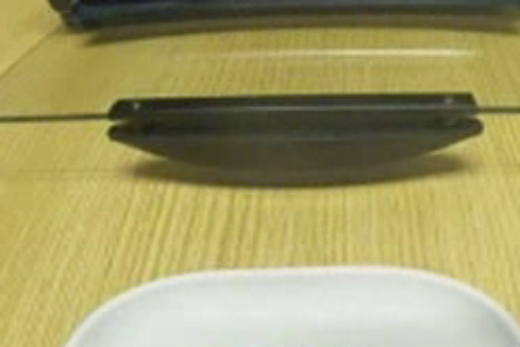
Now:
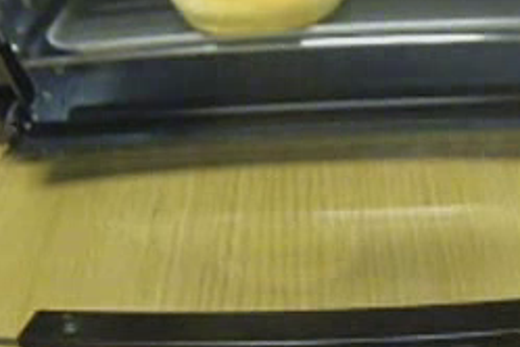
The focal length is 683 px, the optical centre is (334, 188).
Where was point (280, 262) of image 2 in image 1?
[263, 75]
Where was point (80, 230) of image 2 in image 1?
[117, 64]
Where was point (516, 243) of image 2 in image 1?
[439, 69]
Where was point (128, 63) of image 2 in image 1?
out of view
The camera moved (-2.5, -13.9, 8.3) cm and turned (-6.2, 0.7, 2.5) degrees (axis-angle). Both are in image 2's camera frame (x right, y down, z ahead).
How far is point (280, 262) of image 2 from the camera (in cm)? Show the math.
In image 1: (263, 75)
Lens distortion: too large to triangulate
Estimated depth ~ 26.5 cm
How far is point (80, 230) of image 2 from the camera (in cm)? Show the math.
In image 1: (117, 64)
Lens distortion: too large to triangulate
Estimated depth ~ 28.3 cm
